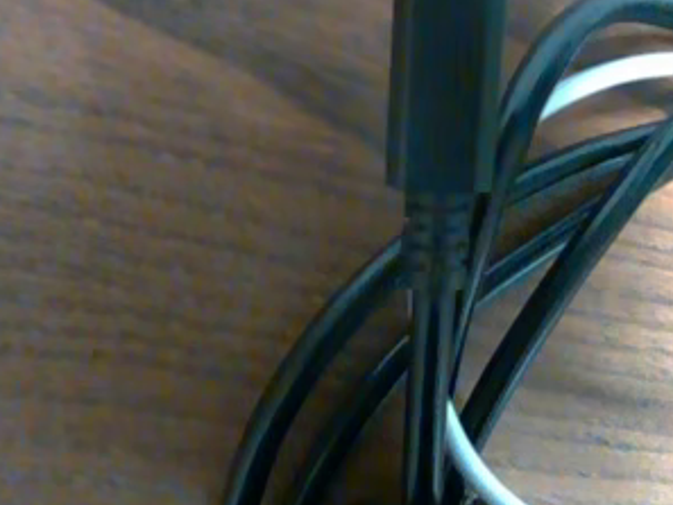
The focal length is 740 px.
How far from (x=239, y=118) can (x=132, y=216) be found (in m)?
0.02

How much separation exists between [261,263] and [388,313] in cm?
1.8

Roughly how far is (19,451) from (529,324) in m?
0.06

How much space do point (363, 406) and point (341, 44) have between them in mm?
46

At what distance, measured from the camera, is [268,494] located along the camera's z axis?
9.5 cm

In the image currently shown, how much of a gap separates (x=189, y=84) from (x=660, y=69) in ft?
0.21

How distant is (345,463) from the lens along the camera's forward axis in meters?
0.10

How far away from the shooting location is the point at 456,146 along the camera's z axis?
7.8 centimetres

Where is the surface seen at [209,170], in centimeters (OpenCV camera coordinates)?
(-1.5, -1.0, 9.0)

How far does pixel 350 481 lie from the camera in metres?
0.10

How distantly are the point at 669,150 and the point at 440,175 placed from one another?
0.131 feet

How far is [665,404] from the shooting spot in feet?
0.35

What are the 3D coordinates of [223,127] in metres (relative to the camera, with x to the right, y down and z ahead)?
(-0.013, -0.015, 0.090)

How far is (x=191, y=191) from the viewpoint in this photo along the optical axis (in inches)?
3.55

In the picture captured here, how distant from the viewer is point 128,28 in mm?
87

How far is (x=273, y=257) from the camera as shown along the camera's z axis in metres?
0.09

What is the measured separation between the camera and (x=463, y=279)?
0.278 feet

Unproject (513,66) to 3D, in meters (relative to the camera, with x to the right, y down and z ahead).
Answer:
(0.024, -0.025, 0.098)
